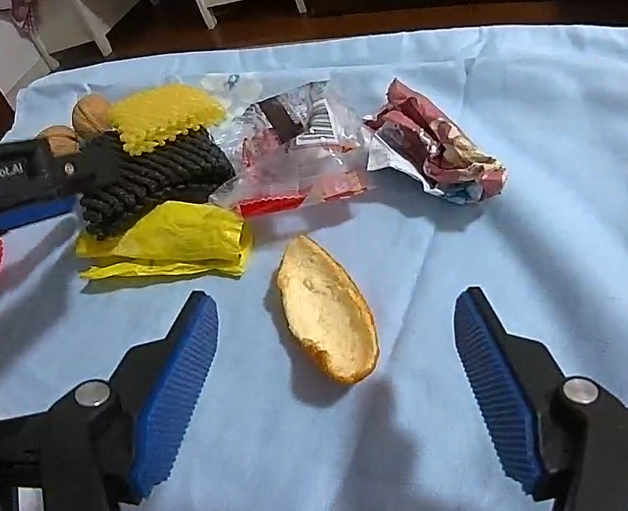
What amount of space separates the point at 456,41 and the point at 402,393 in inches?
7.61

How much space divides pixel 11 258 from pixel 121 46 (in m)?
1.750

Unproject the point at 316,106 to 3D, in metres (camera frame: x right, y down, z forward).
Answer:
(0.001, -0.064, 0.202)

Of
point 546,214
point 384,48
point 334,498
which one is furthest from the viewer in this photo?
point 384,48

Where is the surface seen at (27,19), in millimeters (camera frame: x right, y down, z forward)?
(-1221, -919, 1578)

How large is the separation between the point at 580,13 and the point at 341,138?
117.2 cm

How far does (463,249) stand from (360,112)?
10.0 centimetres

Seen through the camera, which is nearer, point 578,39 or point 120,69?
point 578,39

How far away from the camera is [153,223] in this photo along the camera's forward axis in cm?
21.2

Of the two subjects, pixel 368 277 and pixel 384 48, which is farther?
pixel 384 48

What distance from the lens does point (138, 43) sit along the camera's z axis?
166.2 centimetres

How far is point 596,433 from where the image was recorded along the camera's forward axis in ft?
0.215

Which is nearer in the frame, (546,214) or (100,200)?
(546,214)

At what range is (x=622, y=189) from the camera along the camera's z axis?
16.9 cm

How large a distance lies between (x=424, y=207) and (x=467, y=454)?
0.349 feet

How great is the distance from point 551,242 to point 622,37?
5.55 inches

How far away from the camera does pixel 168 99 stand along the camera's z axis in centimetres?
25.0

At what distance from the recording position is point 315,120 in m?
0.196

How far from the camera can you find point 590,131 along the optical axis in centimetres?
18.9

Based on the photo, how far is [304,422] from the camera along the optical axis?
0.165 m

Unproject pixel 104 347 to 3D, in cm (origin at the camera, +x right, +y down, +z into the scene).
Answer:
(-9.8, 4.6, 20.9)

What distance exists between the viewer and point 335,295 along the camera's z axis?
0.178 m

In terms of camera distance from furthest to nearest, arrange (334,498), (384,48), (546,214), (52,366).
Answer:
(384,48) > (52,366) > (546,214) > (334,498)
